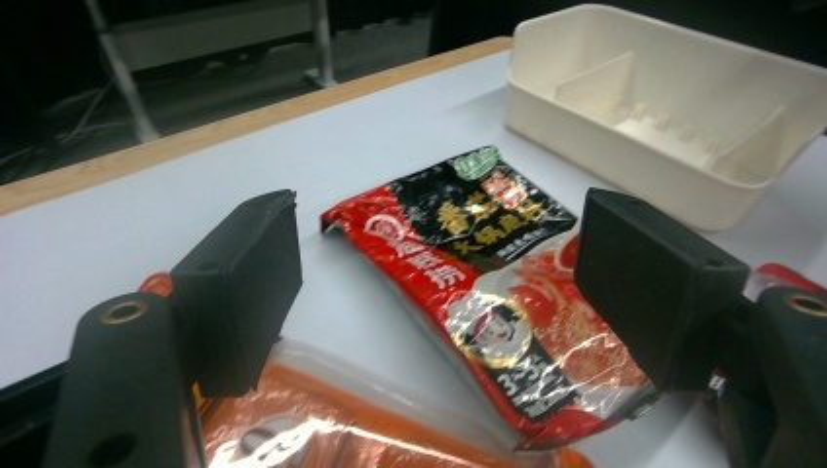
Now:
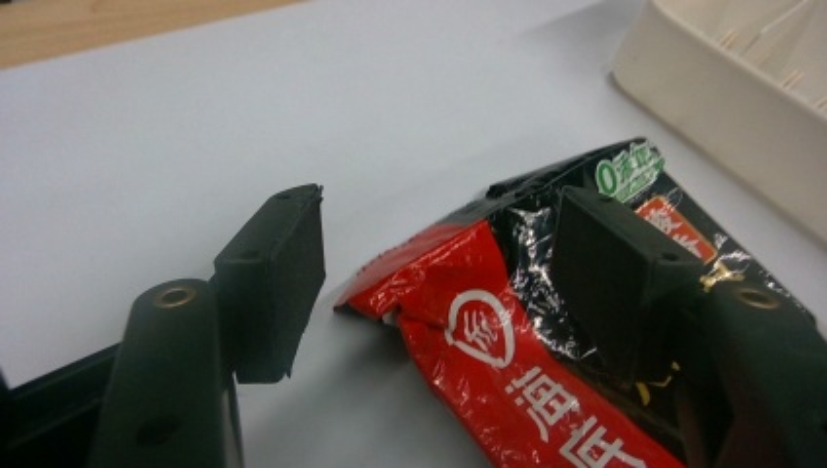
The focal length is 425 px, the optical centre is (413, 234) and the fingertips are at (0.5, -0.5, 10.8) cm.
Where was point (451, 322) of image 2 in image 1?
[368, 225]
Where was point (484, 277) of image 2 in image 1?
[387, 208]
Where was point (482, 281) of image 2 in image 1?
[386, 210]
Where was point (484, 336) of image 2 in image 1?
[387, 233]
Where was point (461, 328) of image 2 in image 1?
[374, 229]
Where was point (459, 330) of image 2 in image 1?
[373, 229]
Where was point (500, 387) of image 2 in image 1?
[397, 253]
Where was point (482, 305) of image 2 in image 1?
[387, 221]
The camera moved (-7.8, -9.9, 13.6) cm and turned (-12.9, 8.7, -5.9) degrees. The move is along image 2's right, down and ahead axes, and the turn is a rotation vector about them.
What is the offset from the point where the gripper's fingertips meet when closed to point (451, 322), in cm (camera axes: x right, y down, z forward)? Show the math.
Match in image 1: (368, 225)
Lens distortion: small
With the camera's turn undone = (368, 225) rotated by (12.9, -8.7, 5.9) degrees = (305, 117)
Disparity in y = 117 − 322 = -205 px
Pixels from centre = 117 − 234 = -117 px
Depth = (focal length × move down − pixels from centre × move ahead) ÷ disparity = (425 × (-9.9) − (-117) × 13.6) ÷ (-205) = (-4207.5 − (-1591.2)) ÷ (-205) = -2616.3 ÷ (-205) = 12.8 cm
Right of the camera = (x − centre x) × depth ÷ focal length = (451 − 413) × 12.8 ÷ 425 = 1.1 cm
Down from the camera = (y − centre y) × depth ÷ focal length = (322 − 234) × 12.8 ÷ 425 = 2.7 cm
From the fingertips = (right, down, depth) − fingertips = (1.1, 2.7, 12.8) − (0.5, -0.5, 10.8) = (0.6, 3.2, 2.0) cm
Between the fingers? no
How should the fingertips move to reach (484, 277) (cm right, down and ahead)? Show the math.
Match in image 1: (387, 208)
Lens distortion: small
With the camera's turn undone = (387, 208) rotated by (12.9, -8.7, 5.9) degrees = (327, 101)
Disparity in y = 101 − 277 = -176 px
Pixels from centre = 101 − 234 = -133 px
Depth = (focal length × move down − pixels from centre × move ahead) ÷ disparity = (425 × (-9.9) − (-133) × 13.6) ÷ (-176) = (-4207.5 − (-1808.8)) ÷ (-176) = -2398.7 ÷ (-176) = 13.6 cm
Right of the camera = (x − centre x) × depth ÷ focal length = (484 − 413) × 13.6 ÷ 425 = 2.3 cm
Down from the camera = (y − centre y) × depth ÷ focal length = (277 − 234) × 13.6 ÷ 425 = 1.4 cm
From the fingertips = (right, down, depth) − fingertips = (2.3, 1.4, 13.6) − (0.5, -0.5, 10.8) = (1.8, 1.9, 2.8) cm
Between the fingers? no
